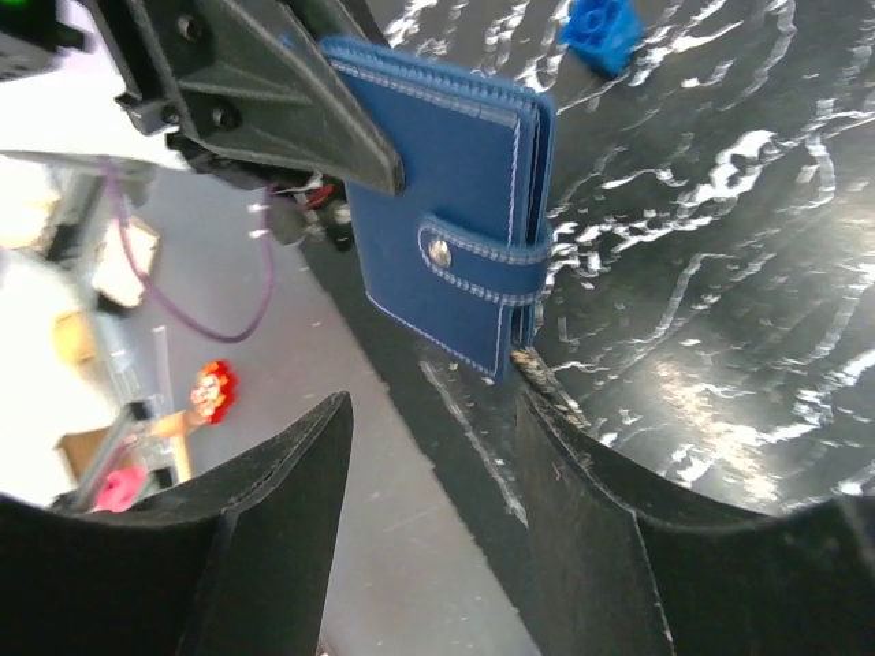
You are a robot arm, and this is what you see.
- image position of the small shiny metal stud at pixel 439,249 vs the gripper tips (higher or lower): higher
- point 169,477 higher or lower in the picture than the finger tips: lower
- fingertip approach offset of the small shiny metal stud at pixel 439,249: 4.9 centimeters
